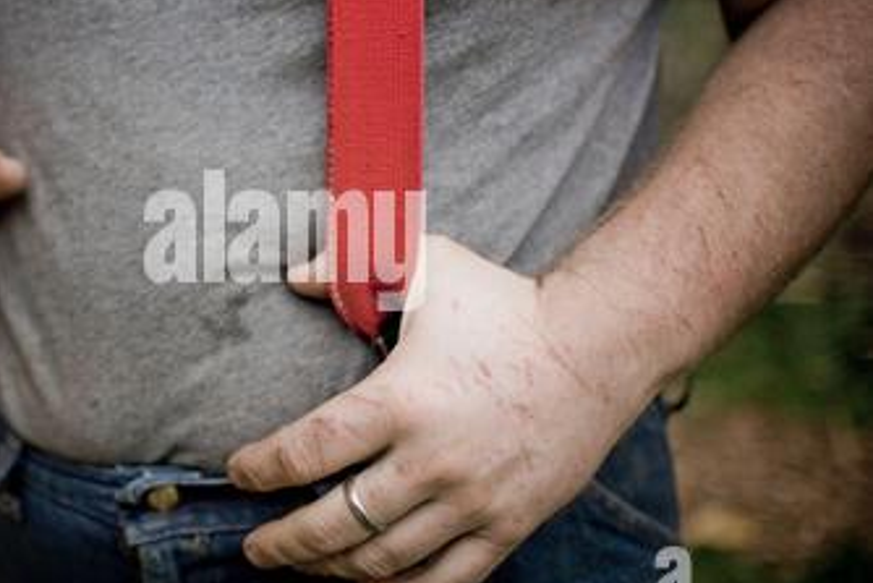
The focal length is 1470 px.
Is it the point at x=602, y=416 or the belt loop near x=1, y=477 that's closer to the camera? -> The point at x=602, y=416.
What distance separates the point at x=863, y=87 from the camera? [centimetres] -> 76.9 cm.
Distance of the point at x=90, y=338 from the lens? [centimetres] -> 84.7 cm.
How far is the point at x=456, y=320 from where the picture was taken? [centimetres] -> 74.3 cm.
